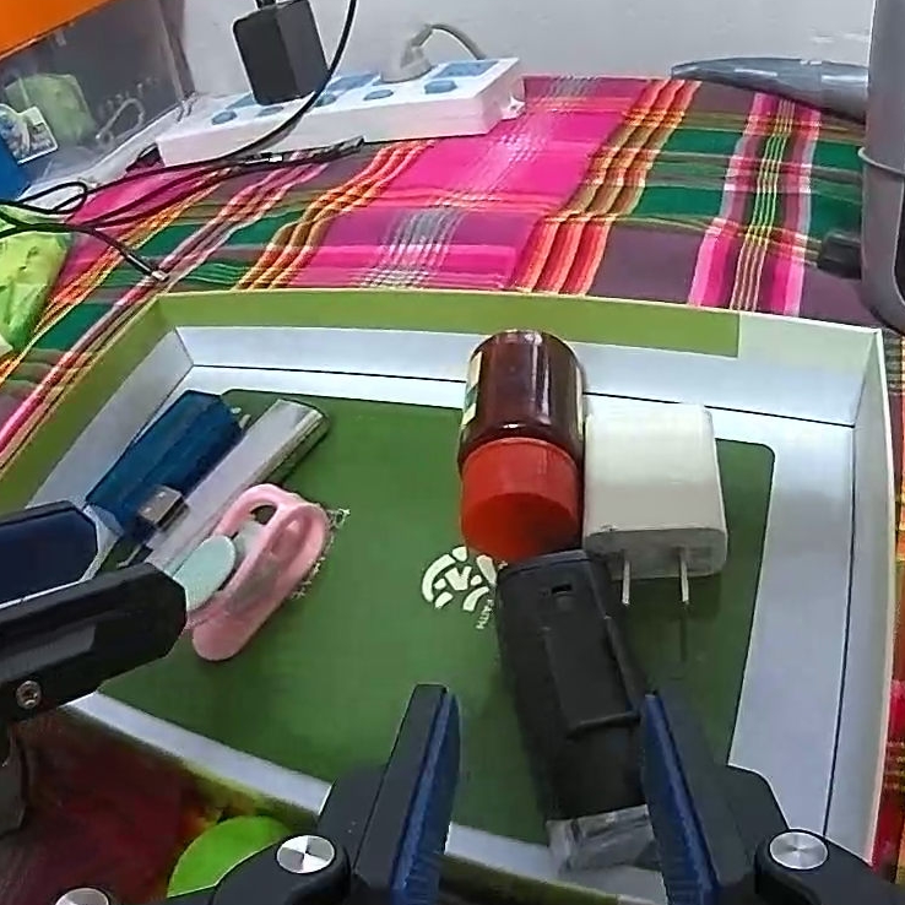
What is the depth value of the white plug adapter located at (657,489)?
17.1 centimeters
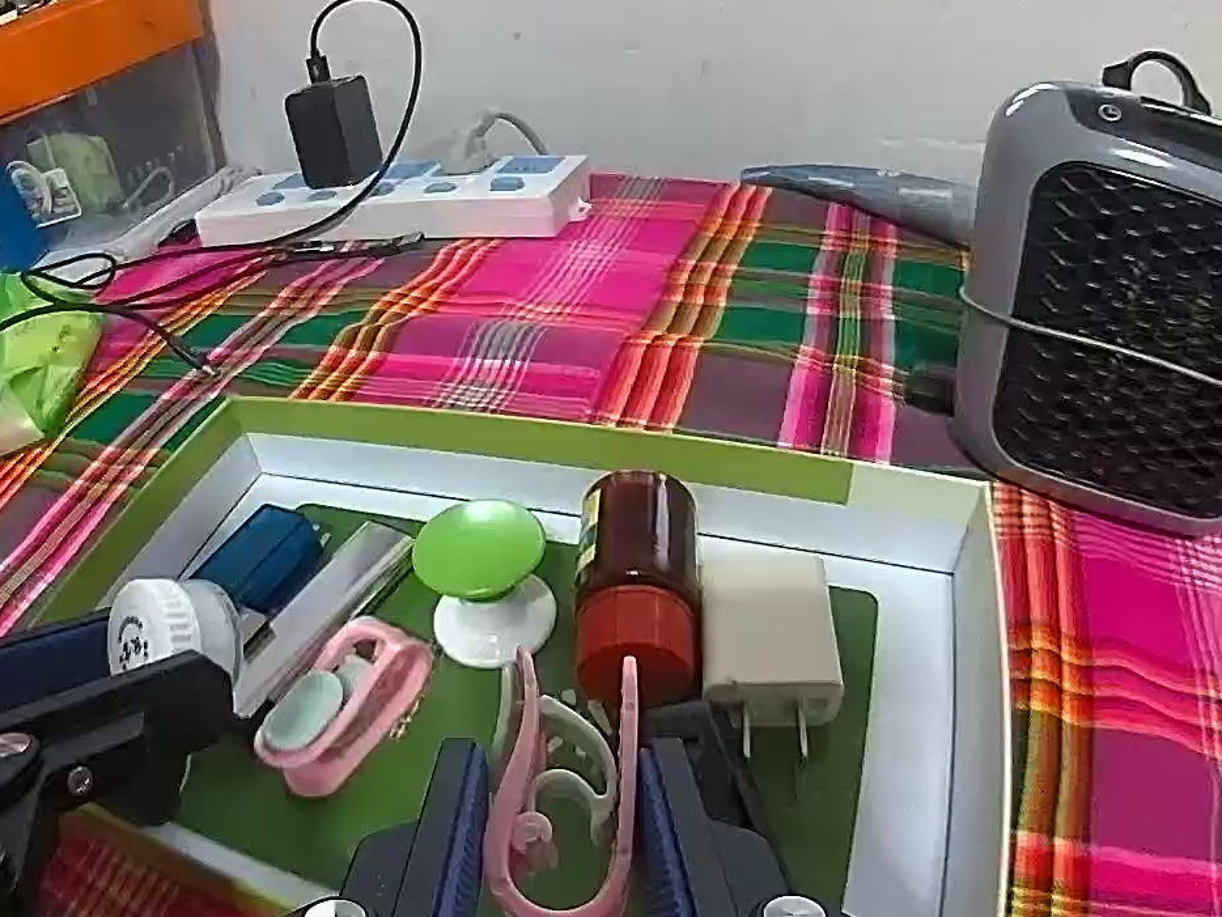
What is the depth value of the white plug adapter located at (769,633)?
18.2 centimeters
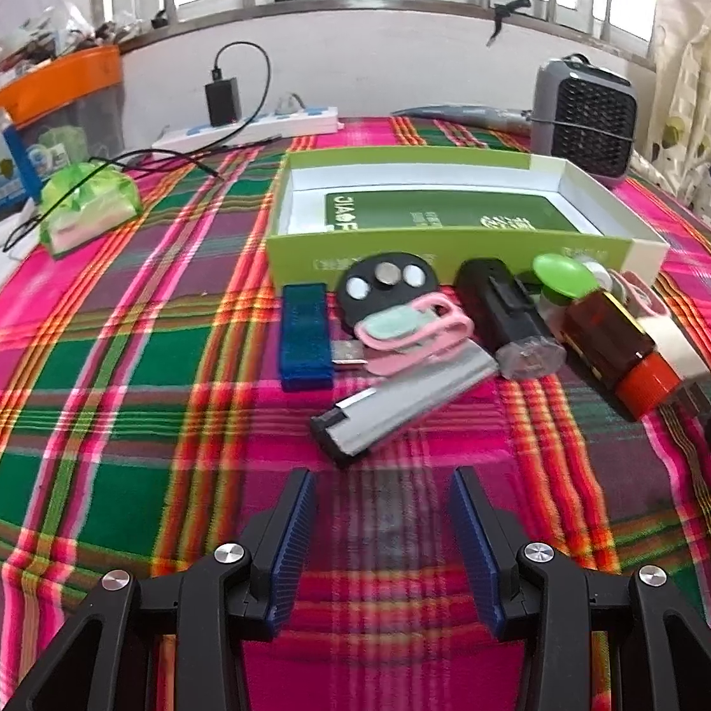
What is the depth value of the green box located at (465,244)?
18.1 centimeters
